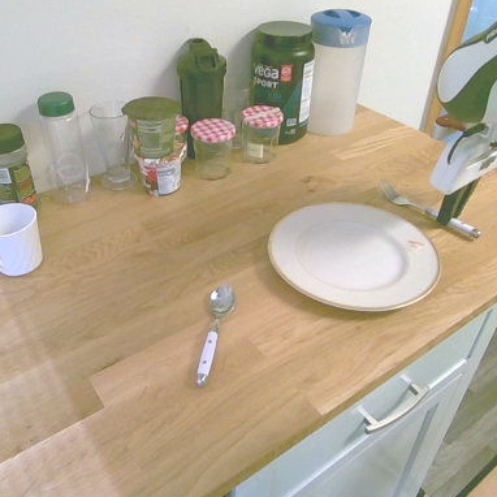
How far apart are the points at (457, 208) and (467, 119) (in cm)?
24.5
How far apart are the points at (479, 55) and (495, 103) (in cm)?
6.0
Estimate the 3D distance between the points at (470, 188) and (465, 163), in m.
0.119
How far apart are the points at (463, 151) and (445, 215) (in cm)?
16.4
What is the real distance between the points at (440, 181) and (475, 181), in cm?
11.4
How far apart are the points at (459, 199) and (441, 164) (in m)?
0.112
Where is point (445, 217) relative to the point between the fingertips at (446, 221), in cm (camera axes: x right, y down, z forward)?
-1.0, -0.6, -1.7
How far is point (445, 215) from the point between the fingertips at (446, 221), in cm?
2.5
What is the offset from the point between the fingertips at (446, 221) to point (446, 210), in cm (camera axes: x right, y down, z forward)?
-1.3, -1.9, -2.7
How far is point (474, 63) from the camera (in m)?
0.580
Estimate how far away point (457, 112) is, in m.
0.618
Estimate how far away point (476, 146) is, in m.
0.714
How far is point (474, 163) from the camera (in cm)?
74.5
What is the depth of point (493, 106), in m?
0.597
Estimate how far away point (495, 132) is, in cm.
71.4
